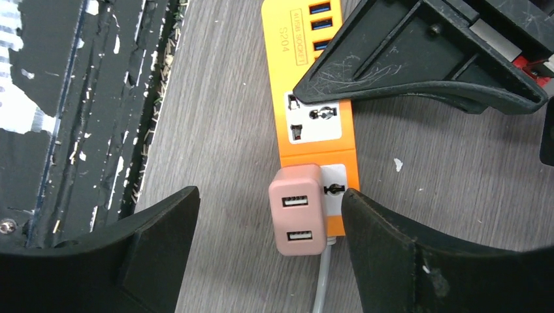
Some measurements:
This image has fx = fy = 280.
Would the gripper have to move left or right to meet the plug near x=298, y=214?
Right
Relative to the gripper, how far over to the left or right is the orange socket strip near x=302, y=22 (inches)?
Right: 0.8 inches
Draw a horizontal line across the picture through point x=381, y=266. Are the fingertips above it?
Yes
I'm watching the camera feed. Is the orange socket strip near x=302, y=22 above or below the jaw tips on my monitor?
Above
